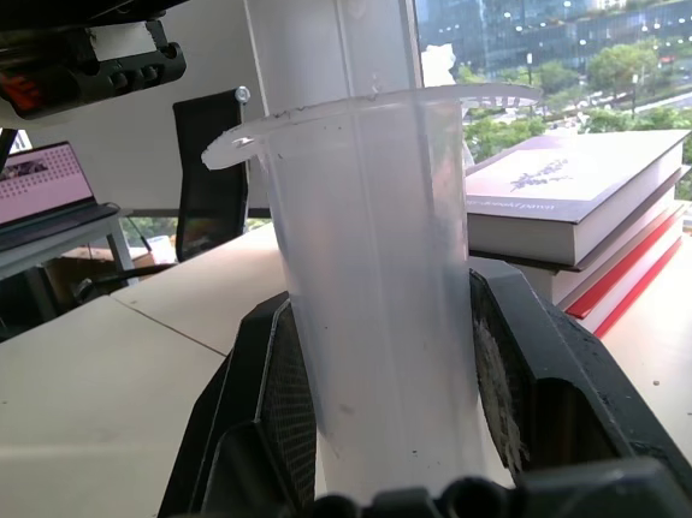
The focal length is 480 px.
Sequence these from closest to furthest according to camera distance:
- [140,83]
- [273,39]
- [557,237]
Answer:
[273,39]
[140,83]
[557,237]

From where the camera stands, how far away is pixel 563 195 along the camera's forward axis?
1.140ft

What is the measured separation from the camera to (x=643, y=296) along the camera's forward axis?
38.2 cm

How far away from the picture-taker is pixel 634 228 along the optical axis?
367mm

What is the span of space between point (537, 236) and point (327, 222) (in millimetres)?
280

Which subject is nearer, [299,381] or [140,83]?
[299,381]

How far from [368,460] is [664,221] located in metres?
0.415

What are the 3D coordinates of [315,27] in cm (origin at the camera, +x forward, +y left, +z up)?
(7.5, 0.5, 3.6)

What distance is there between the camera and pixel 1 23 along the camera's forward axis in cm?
8.5

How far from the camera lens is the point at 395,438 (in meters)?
0.090

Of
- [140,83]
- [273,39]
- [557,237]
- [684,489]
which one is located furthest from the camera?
[557,237]

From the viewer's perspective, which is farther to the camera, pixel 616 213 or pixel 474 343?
pixel 616 213

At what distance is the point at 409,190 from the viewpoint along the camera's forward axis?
7.9cm

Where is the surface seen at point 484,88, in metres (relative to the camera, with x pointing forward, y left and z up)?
(0.074, -0.021, 0.026)

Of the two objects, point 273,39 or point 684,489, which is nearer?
point 684,489

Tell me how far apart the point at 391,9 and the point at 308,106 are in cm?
2.0

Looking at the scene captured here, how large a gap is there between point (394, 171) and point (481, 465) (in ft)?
0.195

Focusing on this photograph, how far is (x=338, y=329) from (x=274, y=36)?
0.165 ft

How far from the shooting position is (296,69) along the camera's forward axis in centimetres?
7.8

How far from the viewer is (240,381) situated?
0.223 ft

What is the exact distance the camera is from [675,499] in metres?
0.052

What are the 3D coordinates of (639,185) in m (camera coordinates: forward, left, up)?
(0.361, -0.221, 0.055)

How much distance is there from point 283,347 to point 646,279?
1.336 feet
